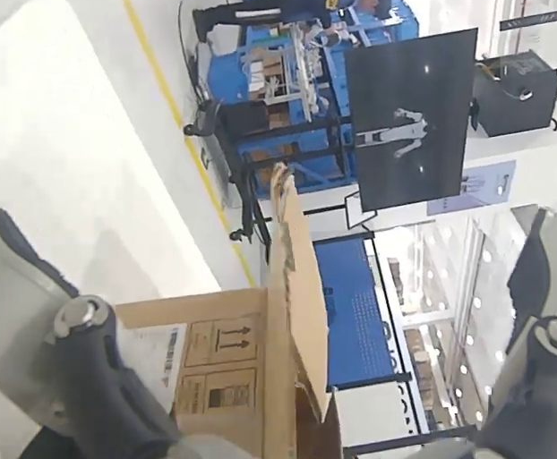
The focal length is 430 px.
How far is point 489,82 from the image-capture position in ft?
10.993

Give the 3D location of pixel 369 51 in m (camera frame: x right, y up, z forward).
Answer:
(0.518, 1.024, 2.350)

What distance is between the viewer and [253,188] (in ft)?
11.697

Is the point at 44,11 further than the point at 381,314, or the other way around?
the point at 381,314

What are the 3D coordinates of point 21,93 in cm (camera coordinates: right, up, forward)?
(-19.3, 10.2, 32.9)

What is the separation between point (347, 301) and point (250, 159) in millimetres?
1458

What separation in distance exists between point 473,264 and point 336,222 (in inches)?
261.89

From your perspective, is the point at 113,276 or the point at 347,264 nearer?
the point at 113,276

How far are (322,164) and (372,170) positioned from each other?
1.638 ft

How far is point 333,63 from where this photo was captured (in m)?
3.591

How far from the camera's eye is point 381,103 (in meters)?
2.582

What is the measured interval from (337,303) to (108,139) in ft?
11.215

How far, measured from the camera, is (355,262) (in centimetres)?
397.2

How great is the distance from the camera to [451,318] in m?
9.714

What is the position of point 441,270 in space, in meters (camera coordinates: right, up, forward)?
(3.697, -0.948, 9.467)

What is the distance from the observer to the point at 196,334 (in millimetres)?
308

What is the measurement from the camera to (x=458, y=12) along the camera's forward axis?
877.8 centimetres

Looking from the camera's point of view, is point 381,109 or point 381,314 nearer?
point 381,109

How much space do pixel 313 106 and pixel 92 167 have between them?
2.818m

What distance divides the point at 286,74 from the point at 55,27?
10.620 ft

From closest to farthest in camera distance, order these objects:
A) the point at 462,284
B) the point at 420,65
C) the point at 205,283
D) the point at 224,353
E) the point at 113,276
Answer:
1. the point at 224,353
2. the point at 113,276
3. the point at 205,283
4. the point at 420,65
5. the point at 462,284

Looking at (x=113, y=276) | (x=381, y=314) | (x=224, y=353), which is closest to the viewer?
(x=224, y=353)

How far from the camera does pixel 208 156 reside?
115.97 inches
